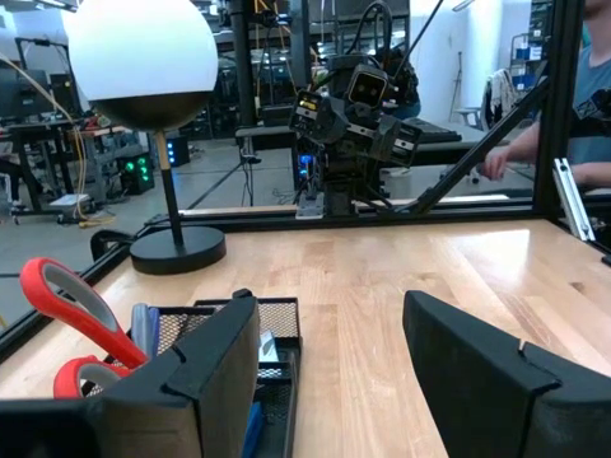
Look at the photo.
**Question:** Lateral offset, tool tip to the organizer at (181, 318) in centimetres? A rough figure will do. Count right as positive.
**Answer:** -9

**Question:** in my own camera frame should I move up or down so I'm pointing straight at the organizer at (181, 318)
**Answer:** down

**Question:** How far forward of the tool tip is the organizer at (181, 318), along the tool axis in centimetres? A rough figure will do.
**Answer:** 16

